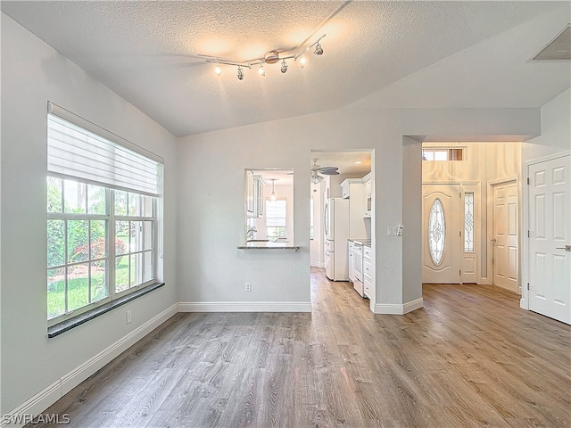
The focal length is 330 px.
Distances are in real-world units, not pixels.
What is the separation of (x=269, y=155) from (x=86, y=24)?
2693mm

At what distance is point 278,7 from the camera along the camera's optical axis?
7.06 ft

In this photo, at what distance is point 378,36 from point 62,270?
314cm

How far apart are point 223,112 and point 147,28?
5.71 feet

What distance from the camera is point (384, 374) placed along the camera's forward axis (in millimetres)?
2633

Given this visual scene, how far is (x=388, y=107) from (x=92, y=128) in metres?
3.55

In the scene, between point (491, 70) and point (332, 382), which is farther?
point (491, 70)

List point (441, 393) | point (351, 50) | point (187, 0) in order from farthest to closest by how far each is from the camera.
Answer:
point (351, 50) → point (441, 393) → point (187, 0)

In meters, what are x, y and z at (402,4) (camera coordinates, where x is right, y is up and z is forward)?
(0.87, 1.54, 2.40)

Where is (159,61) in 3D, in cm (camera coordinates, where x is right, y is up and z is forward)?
(-100, 121, 258)

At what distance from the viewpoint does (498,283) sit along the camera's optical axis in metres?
6.49

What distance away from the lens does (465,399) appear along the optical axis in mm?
2270

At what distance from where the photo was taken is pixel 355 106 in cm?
443

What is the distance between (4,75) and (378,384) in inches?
125

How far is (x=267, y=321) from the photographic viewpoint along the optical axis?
4.05 meters

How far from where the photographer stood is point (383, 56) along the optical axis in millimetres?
3166

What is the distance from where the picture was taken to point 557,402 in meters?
2.23

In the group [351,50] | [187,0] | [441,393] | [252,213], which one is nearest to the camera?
[187,0]

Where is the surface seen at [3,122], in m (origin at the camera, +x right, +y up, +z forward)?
(-1.60, 0.52, 1.84)

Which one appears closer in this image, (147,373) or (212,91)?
(147,373)

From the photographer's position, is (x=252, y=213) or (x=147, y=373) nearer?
(x=147, y=373)

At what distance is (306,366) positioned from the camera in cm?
278

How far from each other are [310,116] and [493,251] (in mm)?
4962
